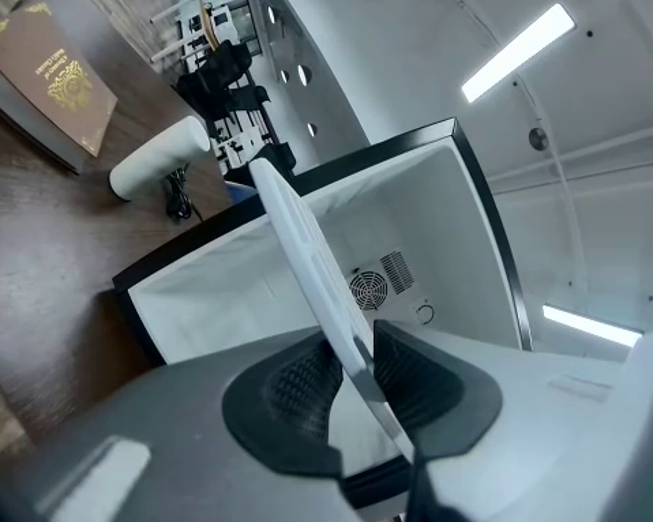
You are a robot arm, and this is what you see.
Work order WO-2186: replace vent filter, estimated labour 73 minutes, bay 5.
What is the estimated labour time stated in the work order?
73 minutes
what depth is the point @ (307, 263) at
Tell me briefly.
Looks like 0.08 meters.
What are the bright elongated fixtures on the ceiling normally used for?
Lighting the room
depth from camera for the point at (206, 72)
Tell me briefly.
1.34 meters.
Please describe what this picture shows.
A gripper with dark jaws holds a flat white object in front of an open, dark-edged box with a white interior and a round vent, beside a brown wooden surface bearing a white cylinder and a brown book-like item with gold decoration.
